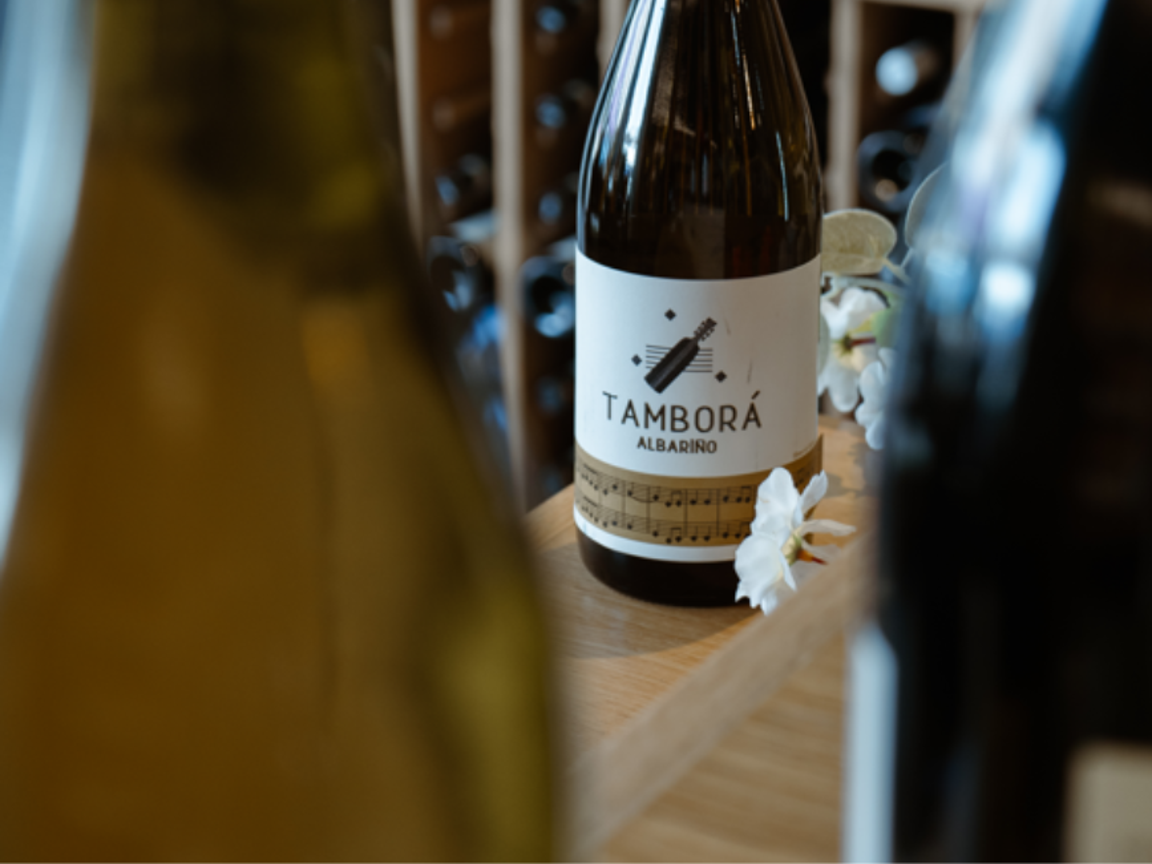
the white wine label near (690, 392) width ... 91 mm
